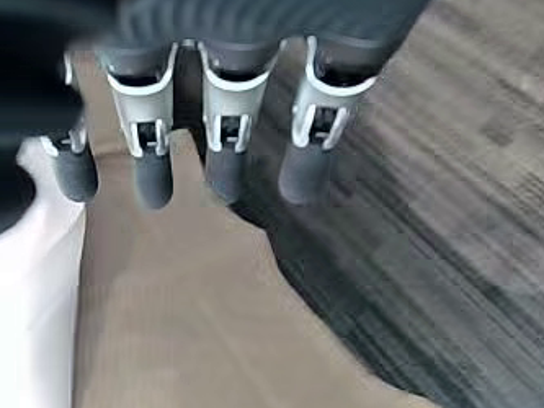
[request] What's the extra depth of pixel (x=368, y=185) beyond pixel (x=69, y=237)?
[reply] Looks like 39 centimetres.
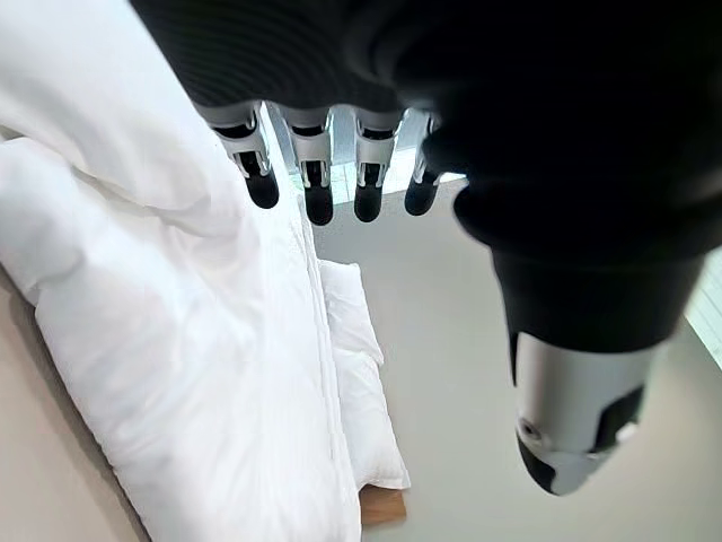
[request] What's the extra depth of pixel (x=434, y=408) beyond pixel (x=384, y=169)?
[reply] Looks like 99 centimetres.
